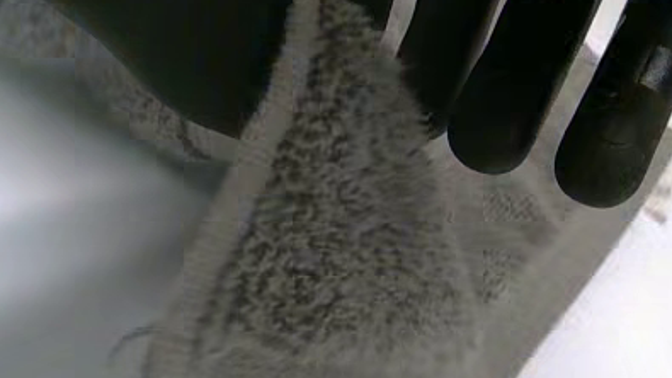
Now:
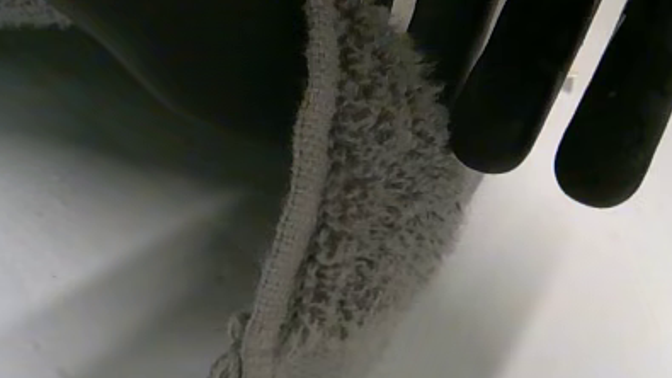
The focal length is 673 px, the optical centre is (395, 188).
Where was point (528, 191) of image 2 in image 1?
[614, 345]
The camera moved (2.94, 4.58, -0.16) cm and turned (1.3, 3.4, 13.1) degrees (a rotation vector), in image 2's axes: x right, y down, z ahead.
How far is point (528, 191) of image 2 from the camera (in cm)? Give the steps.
Match in image 1: (614, 345)
Lens distortion: small
Without the rotation = (614, 345) rotated by (-1.3, -3.4, -13.1) degrees = (603, 309)
Shift in y = 309 - 191 = 118 px
Pixels from centre = 309 - 188 = 121 px
Depth = (focal length · move down - pixels from centre · move ahead) / shift = (673 · 4.58 - 121 · (-0.16)) / 118 = (3082.34 - (-19.36)) / 118 = 3101.7 / 118 = 26.3 cm
